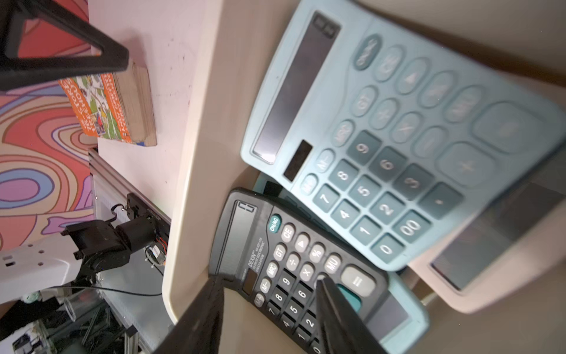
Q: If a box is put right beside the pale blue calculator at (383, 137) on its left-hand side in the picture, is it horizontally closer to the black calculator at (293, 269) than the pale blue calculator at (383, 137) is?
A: yes
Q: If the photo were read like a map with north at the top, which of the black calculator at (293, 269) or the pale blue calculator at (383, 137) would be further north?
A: the pale blue calculator
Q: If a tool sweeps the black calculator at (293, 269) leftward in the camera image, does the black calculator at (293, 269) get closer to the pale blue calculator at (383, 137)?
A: no
